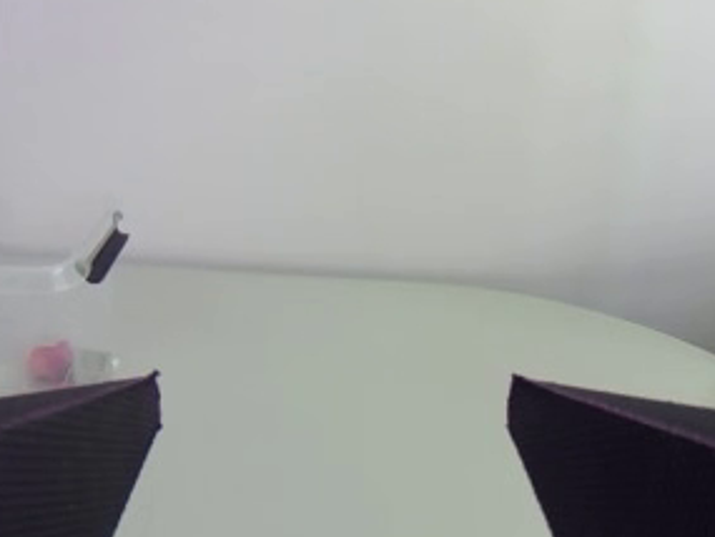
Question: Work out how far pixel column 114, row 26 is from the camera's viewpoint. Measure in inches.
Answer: 26.8 inches

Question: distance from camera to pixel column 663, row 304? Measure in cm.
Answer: 86.4 centimetres

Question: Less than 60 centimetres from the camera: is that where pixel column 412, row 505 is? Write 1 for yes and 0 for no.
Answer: 1

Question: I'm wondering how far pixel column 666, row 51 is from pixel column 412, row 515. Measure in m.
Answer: 0.711 metres

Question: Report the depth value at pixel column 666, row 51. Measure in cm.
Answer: 70.2 centimetres

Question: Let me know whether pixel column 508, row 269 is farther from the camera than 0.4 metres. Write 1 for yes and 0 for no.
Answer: 1

